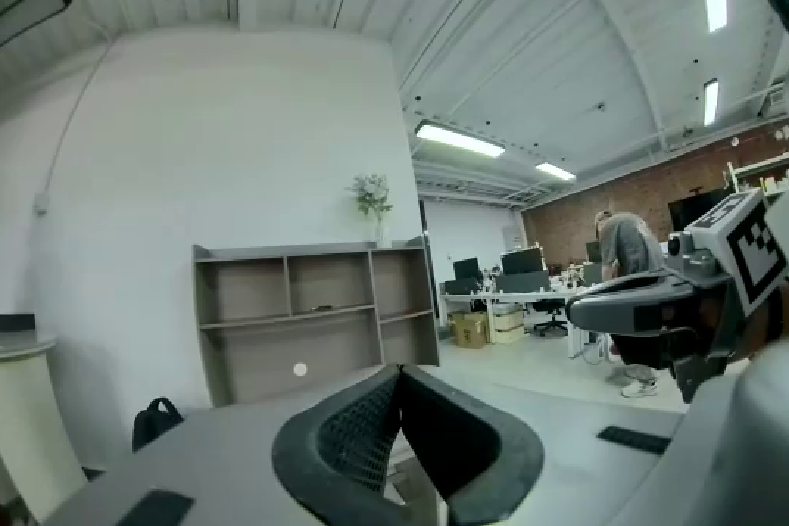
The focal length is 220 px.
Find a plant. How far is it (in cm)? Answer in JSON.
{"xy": [370, 189], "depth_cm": 85.6}
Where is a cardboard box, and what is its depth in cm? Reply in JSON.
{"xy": [467, 327], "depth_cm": 366.8}
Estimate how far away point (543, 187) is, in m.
4.969
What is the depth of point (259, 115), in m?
0.866
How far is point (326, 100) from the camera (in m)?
1.030
